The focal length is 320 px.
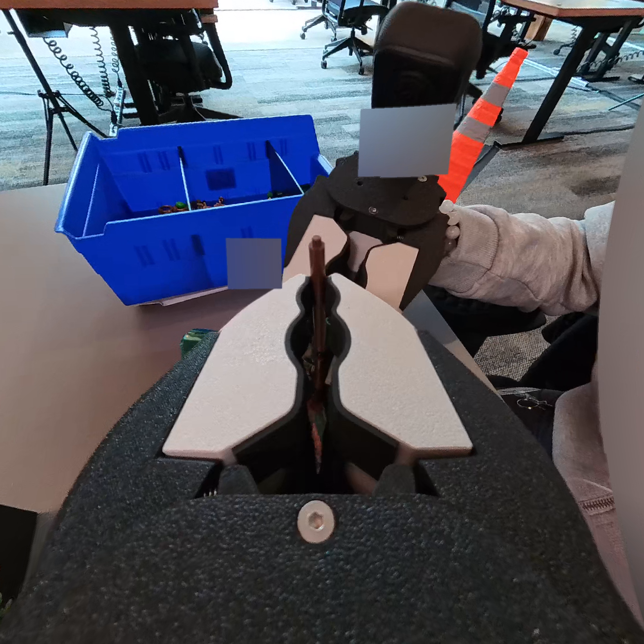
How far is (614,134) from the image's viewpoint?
237.9 centimetres

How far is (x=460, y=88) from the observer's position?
0.440 feet

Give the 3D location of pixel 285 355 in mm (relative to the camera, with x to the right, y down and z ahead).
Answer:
(-10, 9, 88)

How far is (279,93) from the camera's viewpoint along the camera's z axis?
8.248 feet

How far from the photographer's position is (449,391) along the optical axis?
7.8 centimetres

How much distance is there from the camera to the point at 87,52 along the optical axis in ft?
9.387

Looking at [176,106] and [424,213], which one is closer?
[424,213]

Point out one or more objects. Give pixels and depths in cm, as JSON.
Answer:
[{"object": "thin reddish-brown lego rod", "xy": [317, 273], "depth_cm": 12.6}, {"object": "blue plastic divided bin", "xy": [168, 248], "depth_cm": 27.9}, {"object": "grey sleeve", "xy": [510, 252], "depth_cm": 29.8}]

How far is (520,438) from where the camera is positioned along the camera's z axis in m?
0.068

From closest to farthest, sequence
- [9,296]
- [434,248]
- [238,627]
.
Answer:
[238,627]
[434,248]
[9,296]

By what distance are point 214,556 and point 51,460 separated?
0.287 metres

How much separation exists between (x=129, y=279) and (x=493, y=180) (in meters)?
2.171

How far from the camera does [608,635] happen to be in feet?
0.147

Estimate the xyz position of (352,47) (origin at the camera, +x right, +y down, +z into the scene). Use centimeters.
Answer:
(30.8, -274.9, 297.9)

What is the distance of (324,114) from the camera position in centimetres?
231.1

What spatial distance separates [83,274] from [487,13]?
2642 mm

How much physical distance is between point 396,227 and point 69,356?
0.320m

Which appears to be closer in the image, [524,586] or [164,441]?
[524,586]
